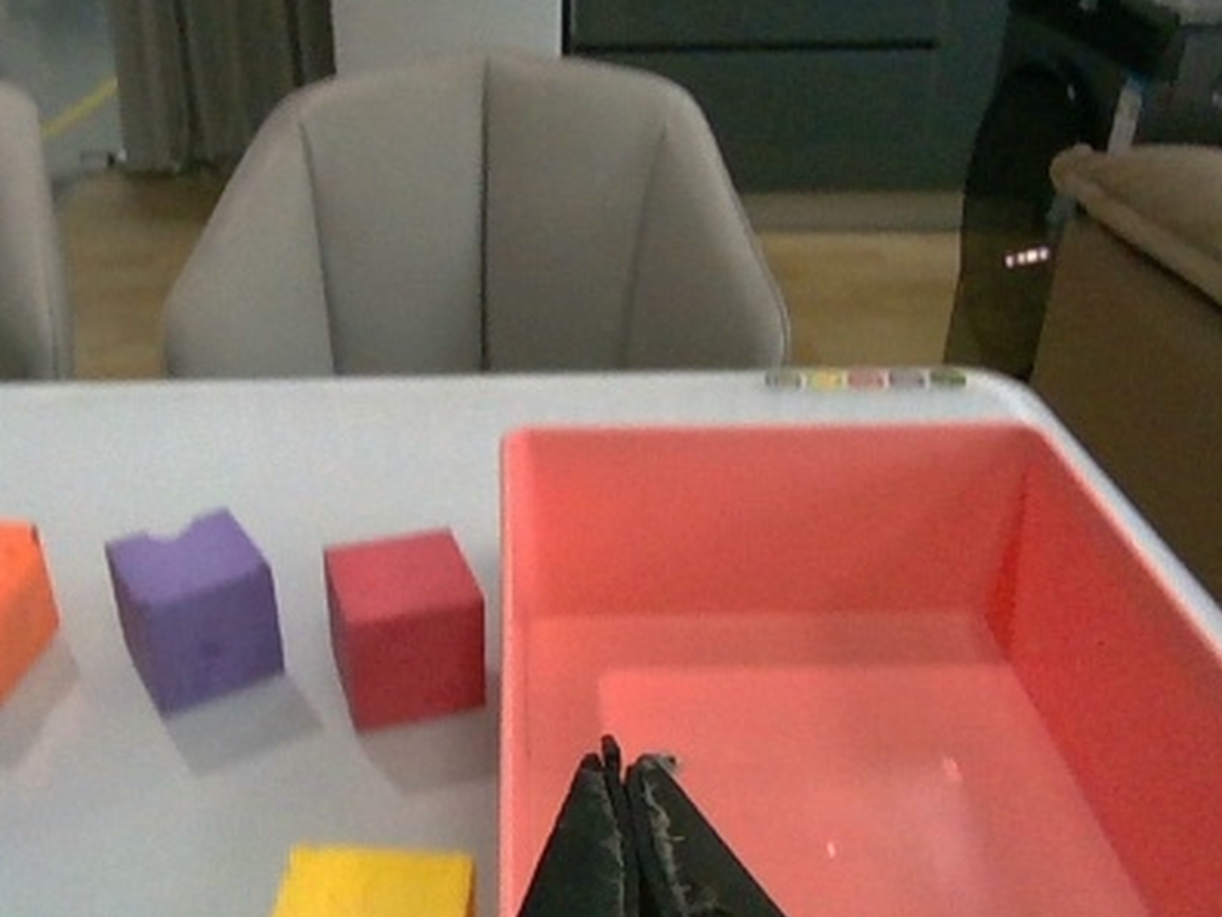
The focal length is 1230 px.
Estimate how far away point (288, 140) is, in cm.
96.9
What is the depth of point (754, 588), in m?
0.599
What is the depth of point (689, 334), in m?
0.953
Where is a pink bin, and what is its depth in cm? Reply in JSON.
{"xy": [1004, 776], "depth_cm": 51.0}
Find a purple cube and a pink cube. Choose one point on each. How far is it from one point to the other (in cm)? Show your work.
Purple cube: at (195, 591), depth ≈ 53.0 cm
Pink cube: at (405, 606), depth ≈ 51.7 cm
Difference across the image ≈ 9.1 cm
Depth difference = 53.0 - 51.7 = 1.3 cm
Distance = sqrt(difference across the image^2 + depth difference^2) = sqrt(9.1^2 + 1.3^2) = 9.2 cm
